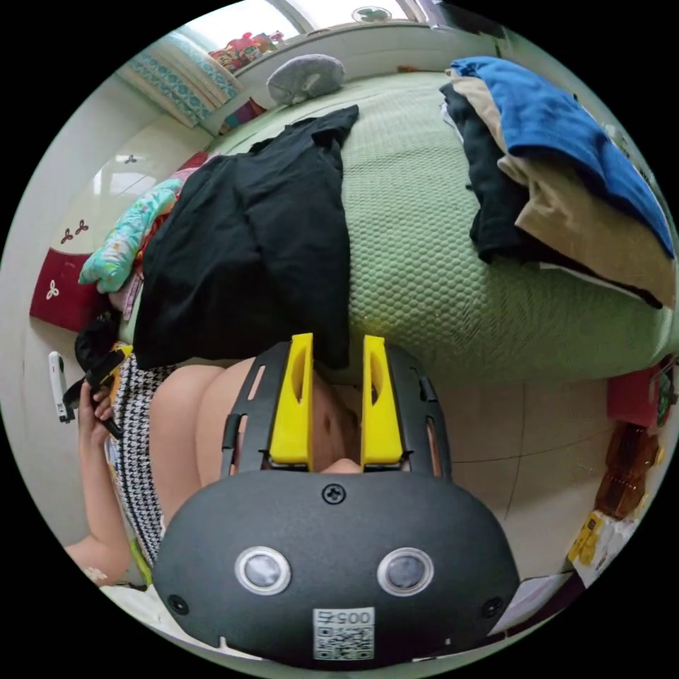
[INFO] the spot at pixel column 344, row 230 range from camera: 0.19 metres.
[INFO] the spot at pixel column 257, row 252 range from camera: 0.22 metres.
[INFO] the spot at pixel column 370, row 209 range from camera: 0.20 metres.
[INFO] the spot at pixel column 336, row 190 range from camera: 0.21 metres.
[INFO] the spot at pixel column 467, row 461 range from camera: 0.55 metres.
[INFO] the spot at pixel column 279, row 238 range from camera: 0.21 metres.
